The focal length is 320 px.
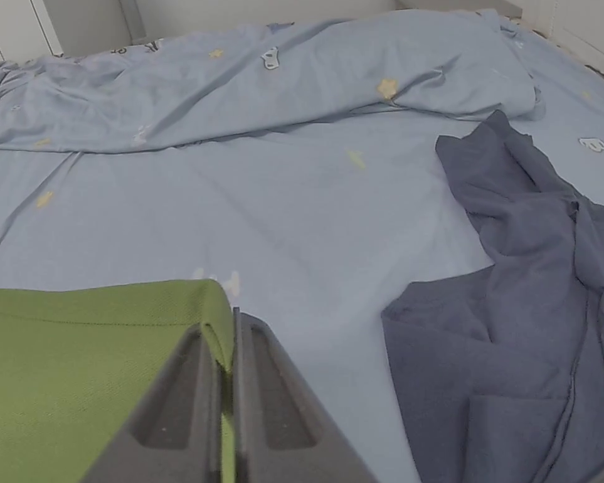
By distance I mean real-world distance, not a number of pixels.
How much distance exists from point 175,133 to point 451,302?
404mm

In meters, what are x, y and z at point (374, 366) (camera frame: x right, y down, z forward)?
(0.056, 0.095, 0.254)

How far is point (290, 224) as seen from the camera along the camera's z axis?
34.2 centimetres

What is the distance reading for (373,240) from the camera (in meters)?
0.33

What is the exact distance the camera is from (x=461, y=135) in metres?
0.43

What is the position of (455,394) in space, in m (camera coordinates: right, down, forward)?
(0.110, 0.109, 0.226)

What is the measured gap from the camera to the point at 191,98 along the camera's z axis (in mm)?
440

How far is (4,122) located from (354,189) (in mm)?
704

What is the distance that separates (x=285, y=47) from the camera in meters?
0.48

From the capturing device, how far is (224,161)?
41.0 cm

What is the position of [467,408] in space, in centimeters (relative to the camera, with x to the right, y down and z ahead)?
(11.6, 11.7, 21.7)

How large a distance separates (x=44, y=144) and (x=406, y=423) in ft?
2.13

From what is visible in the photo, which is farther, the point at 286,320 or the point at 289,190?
the point at 289,190

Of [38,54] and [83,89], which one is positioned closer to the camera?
[83,89]

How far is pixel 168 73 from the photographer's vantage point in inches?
19.32

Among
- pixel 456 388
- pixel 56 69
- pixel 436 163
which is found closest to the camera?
pixel 456 388

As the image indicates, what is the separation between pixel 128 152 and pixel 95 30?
3.295 ft

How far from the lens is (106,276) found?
0.30m

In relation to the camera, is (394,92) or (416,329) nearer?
(416,329)

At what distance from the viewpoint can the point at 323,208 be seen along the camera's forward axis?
356mm

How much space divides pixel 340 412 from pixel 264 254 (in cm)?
15.5

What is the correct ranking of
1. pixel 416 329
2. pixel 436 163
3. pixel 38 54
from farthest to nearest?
pixel 38 54 > pixel 436 163 > pixel 416 329

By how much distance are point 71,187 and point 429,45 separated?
60.5 centimetres
